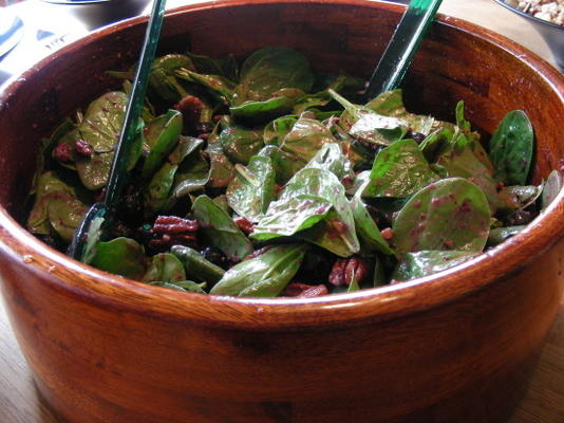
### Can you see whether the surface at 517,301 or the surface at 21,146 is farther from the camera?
The surface at 21,146

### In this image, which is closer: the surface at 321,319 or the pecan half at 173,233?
The surface at 321,319

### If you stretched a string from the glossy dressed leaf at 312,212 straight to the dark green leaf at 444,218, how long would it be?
7.4 cm

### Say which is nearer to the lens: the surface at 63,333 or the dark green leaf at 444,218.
The surface at 63,333

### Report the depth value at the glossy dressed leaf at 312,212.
50.4 cm

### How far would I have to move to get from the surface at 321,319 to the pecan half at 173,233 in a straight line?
17.7 cm

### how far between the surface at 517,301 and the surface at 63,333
21.3 cm

